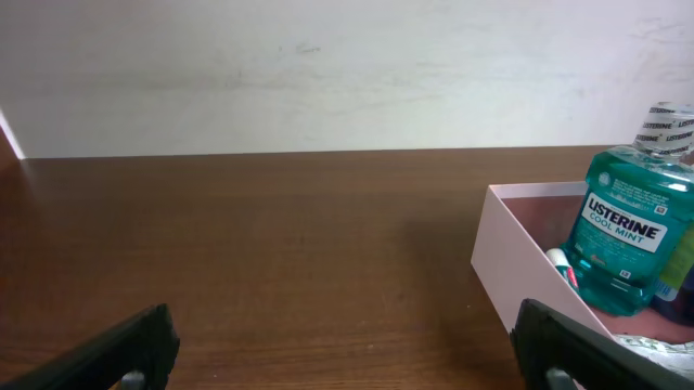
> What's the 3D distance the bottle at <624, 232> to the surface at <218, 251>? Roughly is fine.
38 cm
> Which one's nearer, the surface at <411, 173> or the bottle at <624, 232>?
The bottle at <624, 232>
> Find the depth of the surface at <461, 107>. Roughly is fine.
60 cm
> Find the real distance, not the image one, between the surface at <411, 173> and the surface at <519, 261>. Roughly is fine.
29 cm
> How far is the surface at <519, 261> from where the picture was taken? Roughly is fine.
26 cm
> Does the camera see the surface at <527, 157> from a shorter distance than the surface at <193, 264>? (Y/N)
N
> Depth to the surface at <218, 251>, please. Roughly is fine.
39 cm
